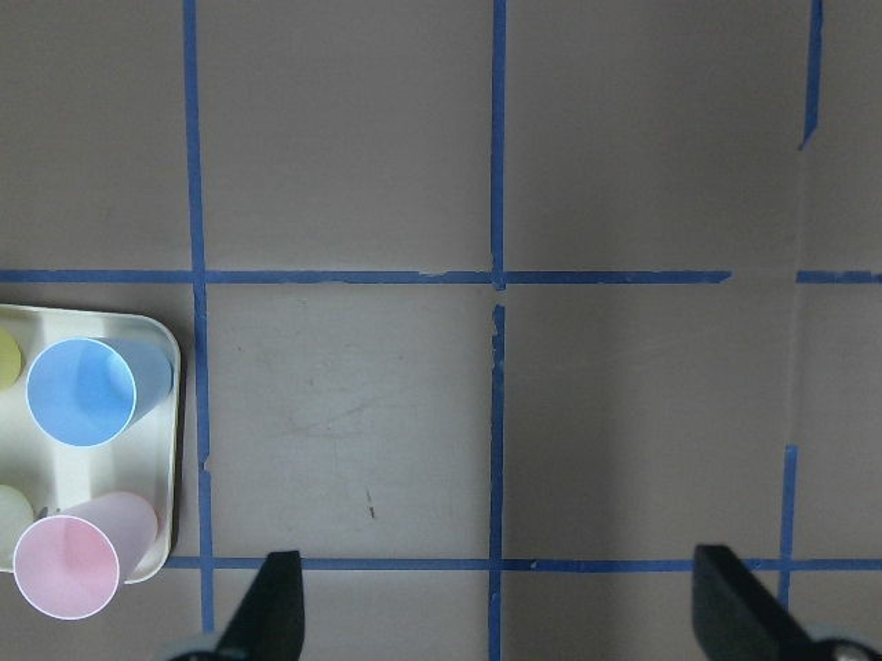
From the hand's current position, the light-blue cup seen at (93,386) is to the left.
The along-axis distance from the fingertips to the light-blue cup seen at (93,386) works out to 33 cm.
